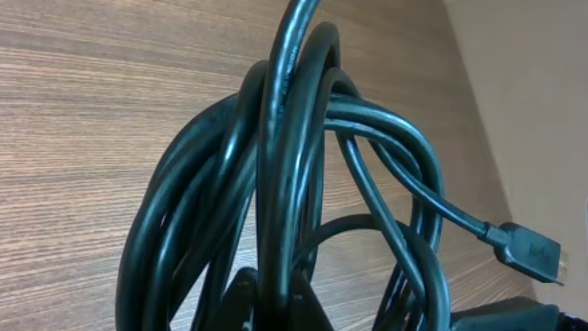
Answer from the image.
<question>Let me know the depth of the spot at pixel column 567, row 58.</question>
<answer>72.2 cm</answer>
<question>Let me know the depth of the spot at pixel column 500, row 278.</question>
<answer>70.6 cm</answer>
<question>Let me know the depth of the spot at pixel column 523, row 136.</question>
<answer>77.5 cm</answer>
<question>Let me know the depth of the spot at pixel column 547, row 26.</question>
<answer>73.9 cm</answer>
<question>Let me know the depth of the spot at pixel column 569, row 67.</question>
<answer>72.0 cm</answer>
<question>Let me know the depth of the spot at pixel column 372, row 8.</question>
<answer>65.6 cm</answer>
